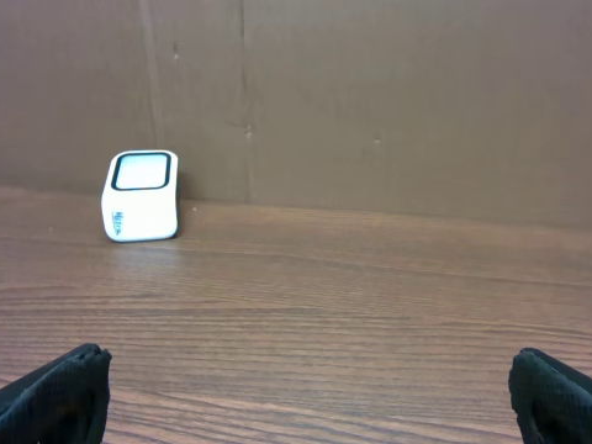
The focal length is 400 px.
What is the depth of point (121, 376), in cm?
32.1
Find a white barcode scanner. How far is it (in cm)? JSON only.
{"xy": [141, 186], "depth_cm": 51.8}
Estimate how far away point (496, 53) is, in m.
0.52
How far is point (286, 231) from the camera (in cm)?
56.7
